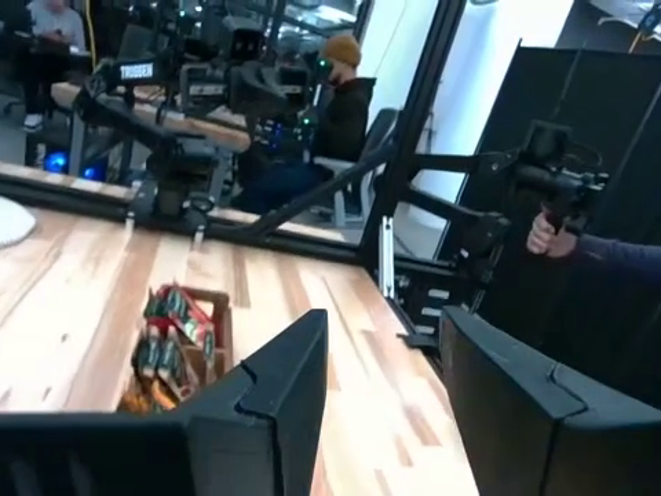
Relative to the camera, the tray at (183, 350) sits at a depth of thirty-six centimetres.
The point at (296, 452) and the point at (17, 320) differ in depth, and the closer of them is the point at (296, 452).
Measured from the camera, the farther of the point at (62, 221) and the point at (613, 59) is the point at (613, 59).
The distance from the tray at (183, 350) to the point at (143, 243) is thirty-seven centimetres.
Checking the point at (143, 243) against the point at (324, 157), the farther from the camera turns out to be the point at (324, 157).
